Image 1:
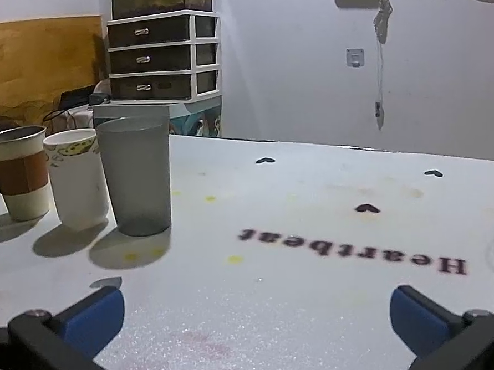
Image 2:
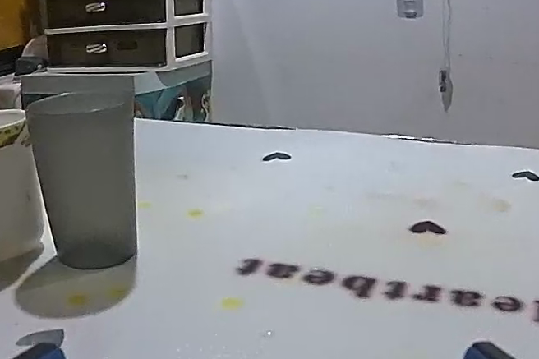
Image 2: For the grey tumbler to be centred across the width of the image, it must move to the right.
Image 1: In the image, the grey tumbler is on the left.
